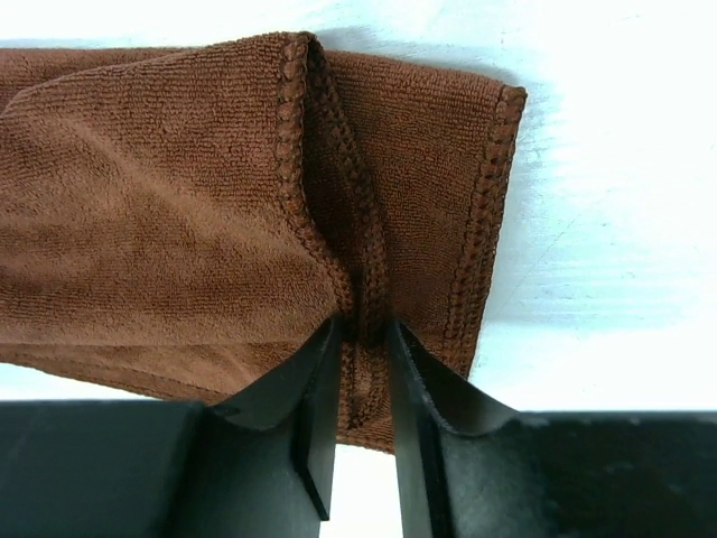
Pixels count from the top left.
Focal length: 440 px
### As seen in the photo, which lies farther from the camera: the spot at (623, 238) or the spot at (43, 228)?
the spot at (43, 228)

### The spot at (268, 44) or the spot at (578, 389), farther from camera?
the spot at (578, 389)

### Judge whether the spot at (9, 191) lies more than 30 centimetres away from the camera. Return a boolean.
false

### Report the point-to-point distance between the spot at (623, 238) and the spot at (9, 191).
19.5 centimetres

